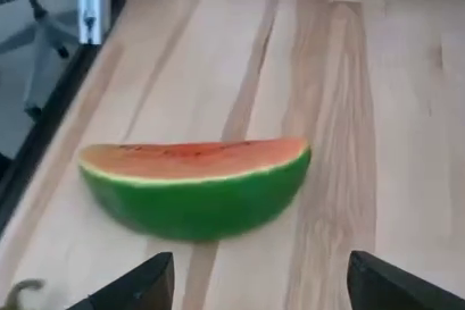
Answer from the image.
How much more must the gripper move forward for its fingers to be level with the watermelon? approx. 8.8 cm
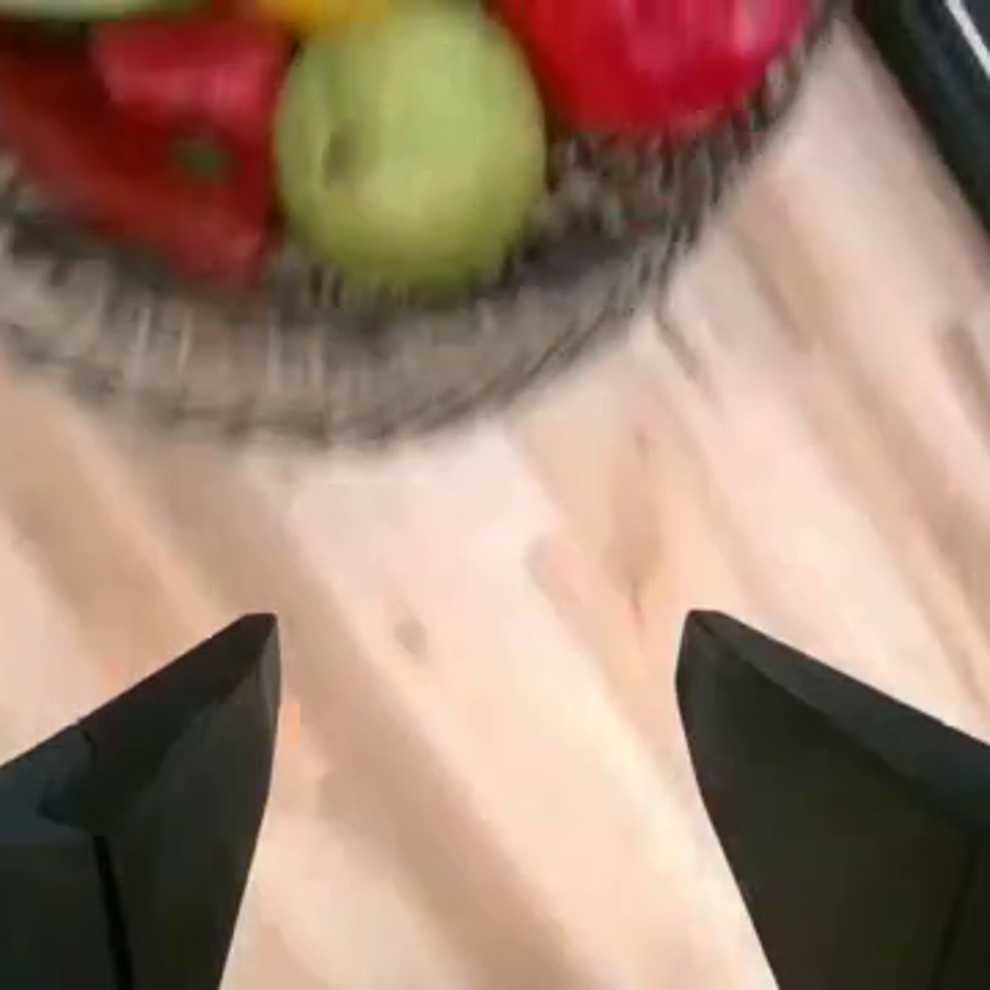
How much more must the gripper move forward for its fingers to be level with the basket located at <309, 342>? approx. 24.4 cm
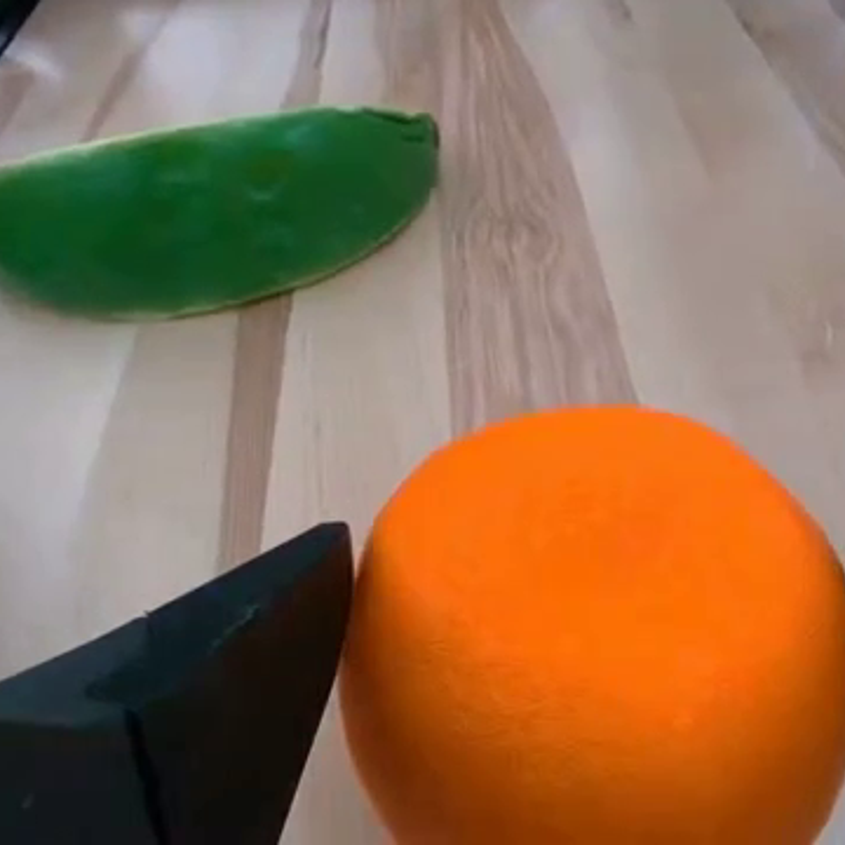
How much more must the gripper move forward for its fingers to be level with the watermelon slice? approx. 11.1 cm
